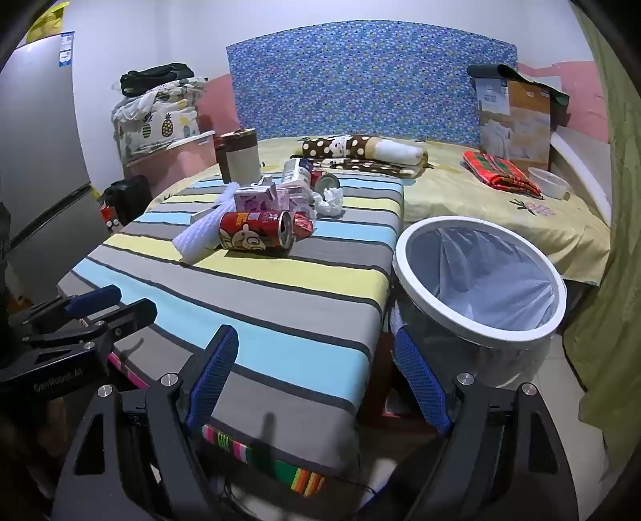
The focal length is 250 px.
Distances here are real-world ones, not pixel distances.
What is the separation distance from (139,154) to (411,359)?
60.09 inches

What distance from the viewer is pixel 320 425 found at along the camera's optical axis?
13.8 cm

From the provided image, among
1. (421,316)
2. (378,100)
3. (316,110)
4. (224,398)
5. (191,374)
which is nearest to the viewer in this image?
(191,374)

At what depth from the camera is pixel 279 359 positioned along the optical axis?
0.604 ft

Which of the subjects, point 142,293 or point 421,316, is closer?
point 421,316

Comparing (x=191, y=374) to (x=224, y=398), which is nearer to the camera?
(x=191, y=374)

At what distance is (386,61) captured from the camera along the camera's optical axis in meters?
1.038

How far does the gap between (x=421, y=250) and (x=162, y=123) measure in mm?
1334

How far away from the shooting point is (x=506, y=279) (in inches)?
11.76

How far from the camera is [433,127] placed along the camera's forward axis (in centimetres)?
120.6

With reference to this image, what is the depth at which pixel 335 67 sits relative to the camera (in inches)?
45.10

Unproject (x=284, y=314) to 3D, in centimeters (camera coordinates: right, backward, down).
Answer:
(-2.7, -22.3, 4.4)

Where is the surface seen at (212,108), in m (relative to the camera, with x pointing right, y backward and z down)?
(-0.765, -1.470, -1.194)

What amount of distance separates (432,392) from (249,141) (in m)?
0.570

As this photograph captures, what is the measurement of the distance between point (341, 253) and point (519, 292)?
0.273m

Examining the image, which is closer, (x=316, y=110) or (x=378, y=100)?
(x=378, y=100)

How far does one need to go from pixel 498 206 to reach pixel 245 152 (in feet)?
2.268

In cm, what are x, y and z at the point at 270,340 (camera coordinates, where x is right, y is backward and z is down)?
(-3.6, -20.0, 6.2)

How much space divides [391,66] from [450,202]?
3.686 ft

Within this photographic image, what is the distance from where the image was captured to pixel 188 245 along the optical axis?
29.3 cm

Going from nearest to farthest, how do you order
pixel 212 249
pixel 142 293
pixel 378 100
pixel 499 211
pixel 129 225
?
1. pixel 142 293
2. pixel 212 249
3. pixel 129 225
4. pixel 499 211
5. pixel 378 100

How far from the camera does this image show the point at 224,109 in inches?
57.79

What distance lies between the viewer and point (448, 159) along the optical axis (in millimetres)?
976
